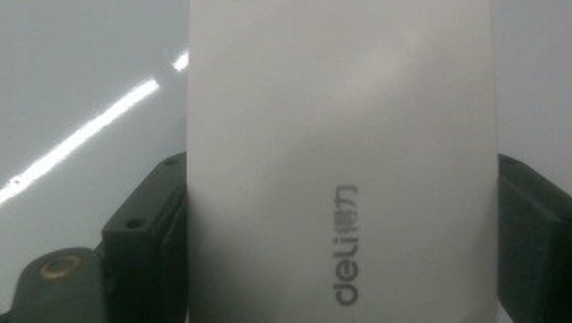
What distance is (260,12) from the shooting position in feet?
0.275

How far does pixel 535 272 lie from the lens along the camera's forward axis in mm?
71

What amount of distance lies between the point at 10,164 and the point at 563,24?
8.75 inches

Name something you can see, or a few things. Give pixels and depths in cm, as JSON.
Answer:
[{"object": "eraser", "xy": [341, 160], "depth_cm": 8.3}]

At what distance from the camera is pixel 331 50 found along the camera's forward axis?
0.275 feet

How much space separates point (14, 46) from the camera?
0.138 meters

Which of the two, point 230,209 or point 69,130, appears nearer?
point 230,209

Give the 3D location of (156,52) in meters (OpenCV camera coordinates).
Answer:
(-0.045, -0.038, 0.147)

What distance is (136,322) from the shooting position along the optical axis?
72 millimetres

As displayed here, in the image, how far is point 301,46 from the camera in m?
0.084

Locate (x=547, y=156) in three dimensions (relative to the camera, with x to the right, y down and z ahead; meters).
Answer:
(0.110, -0.002, 0.177)

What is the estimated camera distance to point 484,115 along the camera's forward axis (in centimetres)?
8.5

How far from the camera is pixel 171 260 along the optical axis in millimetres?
75

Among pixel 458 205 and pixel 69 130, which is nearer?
pixel 458 205

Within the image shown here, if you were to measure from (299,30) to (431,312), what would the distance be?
61 millimetres

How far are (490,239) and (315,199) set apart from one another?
0.036 metres
